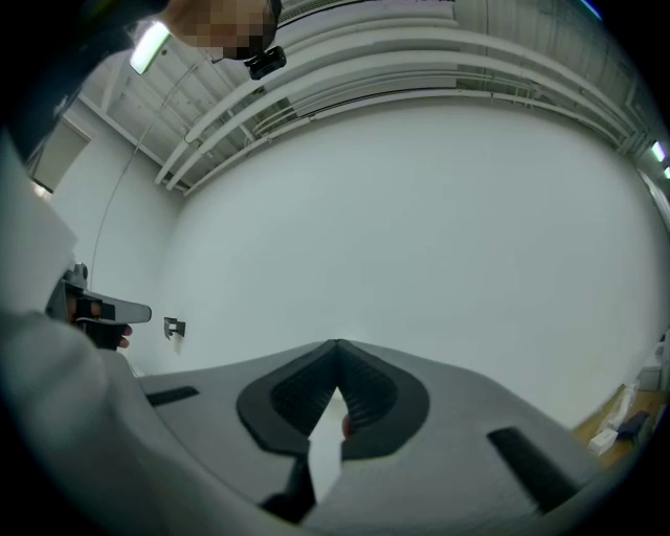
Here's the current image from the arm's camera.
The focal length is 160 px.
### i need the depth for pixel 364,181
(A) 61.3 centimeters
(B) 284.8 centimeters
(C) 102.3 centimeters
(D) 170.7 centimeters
A

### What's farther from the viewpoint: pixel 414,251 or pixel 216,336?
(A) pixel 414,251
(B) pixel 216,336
B

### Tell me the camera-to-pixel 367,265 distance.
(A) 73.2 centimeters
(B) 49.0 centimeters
B

